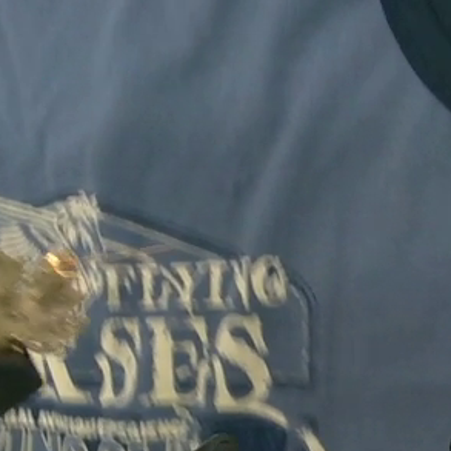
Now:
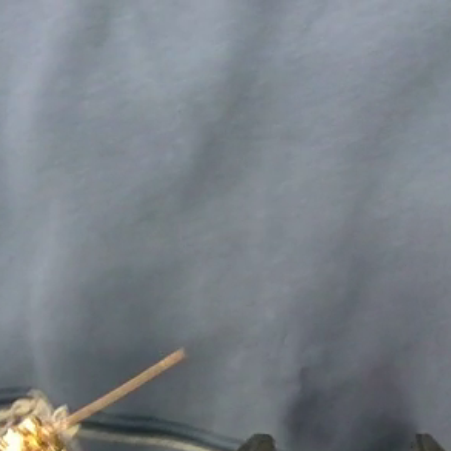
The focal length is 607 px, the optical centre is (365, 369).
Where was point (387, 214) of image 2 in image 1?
[293, 88]
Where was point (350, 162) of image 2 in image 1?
[276, 57]
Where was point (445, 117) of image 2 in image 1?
[329, 34]
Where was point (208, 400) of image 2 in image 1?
[179, 200]
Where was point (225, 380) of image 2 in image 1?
[191, 188]
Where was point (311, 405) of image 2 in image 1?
[238, 207]
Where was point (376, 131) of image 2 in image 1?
[292, 40]
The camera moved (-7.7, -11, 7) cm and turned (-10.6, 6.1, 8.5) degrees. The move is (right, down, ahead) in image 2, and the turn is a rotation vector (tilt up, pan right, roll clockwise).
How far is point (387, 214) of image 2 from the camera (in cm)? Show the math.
Same point in image 1: (293, 88)
Lens distortion: small
With the camera's turn undone = (293, 88) rotated by (10.6, -6.1, -8.5) degrees = (158, -50)
Shift in y = -50 - 214 = -264 px
Pixels from centre = -50 - 369 = -419 px
Depth = (focal length · move down - pixels from centre · move ahead) / shift = (607 · (-11) - (-419) · 7) / (-264) = (-6677 - (-2933)) / (-264) = -3744 / (-264) = 14.2 cm
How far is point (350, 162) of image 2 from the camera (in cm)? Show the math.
Same point in image 1: (276, 57)
Lens distortion: small
With the camera's turn undone = (276, 57) rotated by (10.6, -6.1, -8.5) degrees = (131, -88)
Shift in y = -88 - 162 = -250 px
Pixels from centre = -88 - 369 = -457 px
Depth = (focal length · move down - pixels from centre · move ahead) / shift = (607 · (-11) - (-457) · 7) / (-250) = (-6677 - (-3199)) / (-250) = -3478 / (-250) = 13.9 cm
